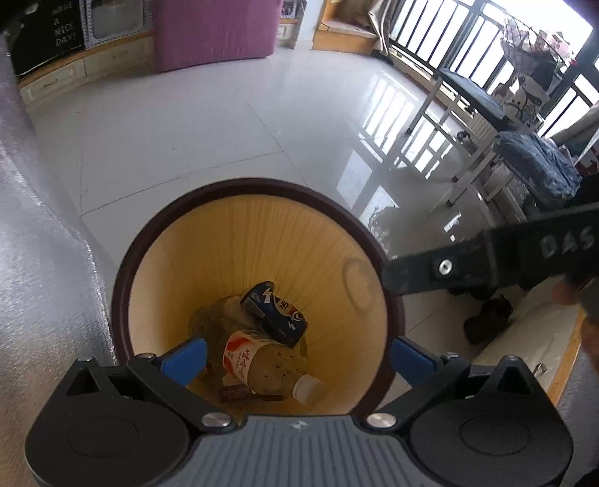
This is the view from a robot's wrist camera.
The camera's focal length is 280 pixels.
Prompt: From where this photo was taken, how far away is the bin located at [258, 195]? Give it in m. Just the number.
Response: 0.261

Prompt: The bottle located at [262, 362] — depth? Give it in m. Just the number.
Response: 0.301

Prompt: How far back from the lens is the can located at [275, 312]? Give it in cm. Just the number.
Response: 38.9

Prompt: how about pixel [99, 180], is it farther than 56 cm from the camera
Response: yes

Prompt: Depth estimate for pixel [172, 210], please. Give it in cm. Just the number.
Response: 22.2

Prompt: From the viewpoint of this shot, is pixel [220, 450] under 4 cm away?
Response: no

